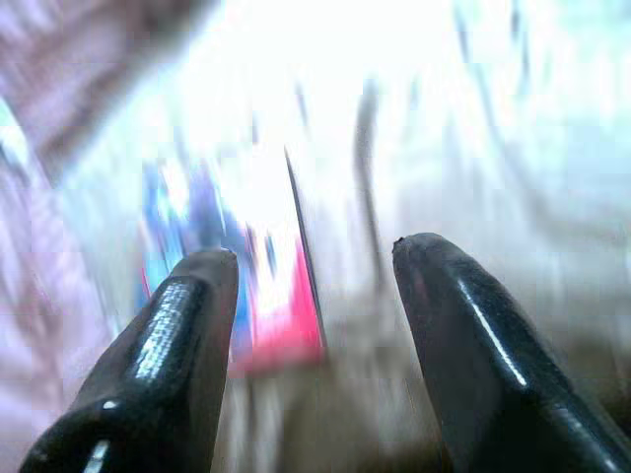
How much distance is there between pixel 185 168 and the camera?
42.8cm

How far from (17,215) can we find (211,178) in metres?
0.185

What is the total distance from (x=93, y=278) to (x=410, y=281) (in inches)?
13.05

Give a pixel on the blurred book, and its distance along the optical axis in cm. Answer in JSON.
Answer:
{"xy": [267, 286], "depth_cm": 34.0}

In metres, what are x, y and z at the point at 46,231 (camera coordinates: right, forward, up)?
(-0.248, 0.370, 0.004)

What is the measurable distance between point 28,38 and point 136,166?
0.257 metres

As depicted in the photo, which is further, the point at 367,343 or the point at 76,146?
the point at 76,146

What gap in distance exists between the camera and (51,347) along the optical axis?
322 mm

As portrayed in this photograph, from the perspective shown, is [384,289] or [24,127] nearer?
[384,289]

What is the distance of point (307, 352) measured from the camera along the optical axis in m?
0.316

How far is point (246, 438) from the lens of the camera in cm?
30.9

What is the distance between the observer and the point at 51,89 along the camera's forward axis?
48.6 cm

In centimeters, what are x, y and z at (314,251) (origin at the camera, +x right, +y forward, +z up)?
(0.1, 35.3, -1.5)

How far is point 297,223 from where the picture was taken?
1.215ft

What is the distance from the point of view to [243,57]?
0.518m

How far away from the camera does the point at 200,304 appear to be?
69mm

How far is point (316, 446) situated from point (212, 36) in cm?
52.4

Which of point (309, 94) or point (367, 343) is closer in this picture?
point (367, 343)
